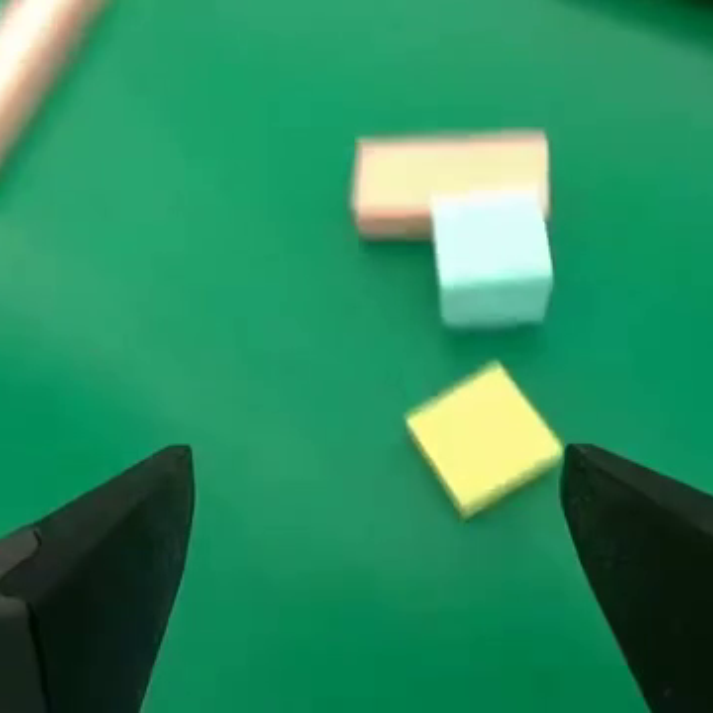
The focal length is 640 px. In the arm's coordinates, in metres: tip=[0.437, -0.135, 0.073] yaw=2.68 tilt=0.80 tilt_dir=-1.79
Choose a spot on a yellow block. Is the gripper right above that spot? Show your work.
Yellow block: at (484, 436)
Where the gripper would land: (415, 533)
Gap right in the picture: about 0.021 m
Gap up in the picture: about 0.021 m
Picture right, in the arm's axes = (cos(yaw), sin(yaw)) = (cos(2.68), sin(2.68)) = (-0.895, 0.445)
Picture up, in the arm's axes = (-sin(yaw), cos(yaw)) = (-0.445, -0.895)
Move = gap right * picture right + gap up * picture up = 0.021 * (-0.895, 0.445) + 0.021 * (-0.445, -0.895) = (-0.028, -0.009) m
Goal = tip + move = (0.437, -0.135) + (-0.028, -0.009) = (0.409, -0.144) m
Length of the move = sqrt((-0.028)^2 + (-0.009)^2) = 0.029 m
Lined up (within 0.02 m)? 0.029 >= 0.02, so no
